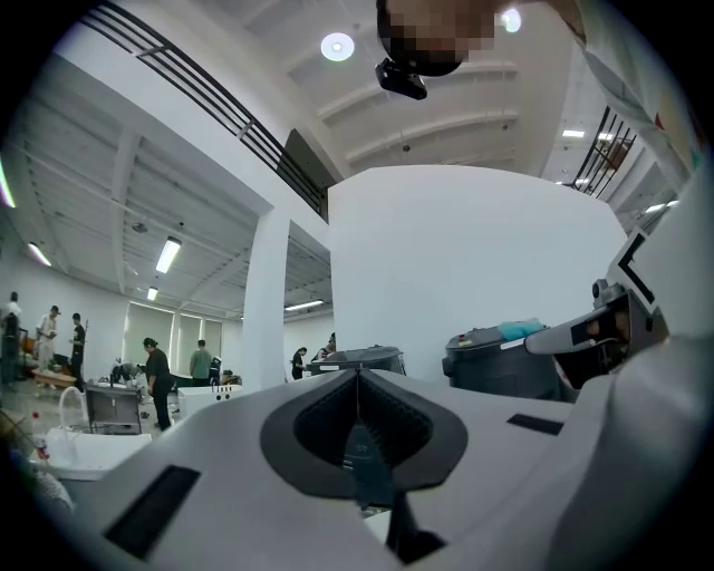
the spot at 354,306 depth from viewpoint = 1.9 m
direct distance the spot at 425,244–the spot at 415,361 = 1.2 m
Distance (the spot at 240,273, the spot at 481,337) = 3.7 m
direct distance the spot at 478,345–the spot at 354,306 = 1.4 m
nearer to lens (the spot at 415,361 / the spot at 478,345) = the spot at 478,345
the spot at 425,244 depth (from camera) = 1.7 m
depth reading for the spot at 481,337 = 0.7 m
